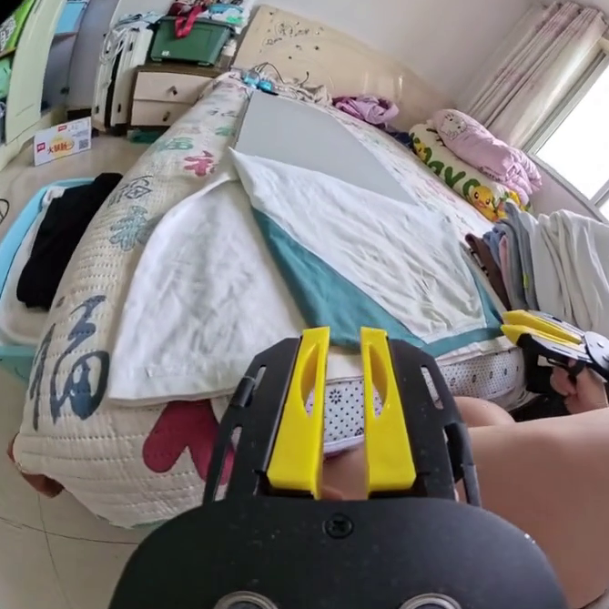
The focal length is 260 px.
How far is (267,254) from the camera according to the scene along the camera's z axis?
9.74 inches

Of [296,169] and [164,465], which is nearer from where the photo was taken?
[164,465]

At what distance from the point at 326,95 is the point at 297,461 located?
203.0 centimetres

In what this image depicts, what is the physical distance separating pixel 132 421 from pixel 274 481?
12.3 centimetres

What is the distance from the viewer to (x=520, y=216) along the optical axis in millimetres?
441

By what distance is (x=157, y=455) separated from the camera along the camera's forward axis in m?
0.127

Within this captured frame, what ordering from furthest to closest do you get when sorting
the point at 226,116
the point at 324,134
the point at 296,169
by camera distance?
the point at 324,134 → the point at 226,116 → the point at 296,169

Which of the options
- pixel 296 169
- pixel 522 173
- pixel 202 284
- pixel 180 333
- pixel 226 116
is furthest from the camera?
pixel 522 173

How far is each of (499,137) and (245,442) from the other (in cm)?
243.9

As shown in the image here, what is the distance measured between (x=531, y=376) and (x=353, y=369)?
1.414 feet

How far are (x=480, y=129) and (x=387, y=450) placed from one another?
1.935 meters

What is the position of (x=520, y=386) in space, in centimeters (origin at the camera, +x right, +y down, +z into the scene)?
(40.3, 15.1, 35.2)

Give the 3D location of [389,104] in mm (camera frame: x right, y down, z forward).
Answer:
(613, -1651, 1648)

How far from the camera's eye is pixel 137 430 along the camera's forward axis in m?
0.128

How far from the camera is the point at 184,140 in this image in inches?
16.71

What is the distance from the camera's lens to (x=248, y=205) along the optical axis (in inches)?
11.62

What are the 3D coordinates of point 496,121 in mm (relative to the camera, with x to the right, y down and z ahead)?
(1464, -1547, 1376)

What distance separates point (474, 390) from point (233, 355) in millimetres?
298

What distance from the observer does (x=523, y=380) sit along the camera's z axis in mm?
349

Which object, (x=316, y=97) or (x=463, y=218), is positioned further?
(x=316, y=97)

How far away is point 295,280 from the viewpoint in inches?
9.03

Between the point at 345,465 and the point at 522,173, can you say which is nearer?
the point at 345,465

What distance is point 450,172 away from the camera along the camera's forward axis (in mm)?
1269
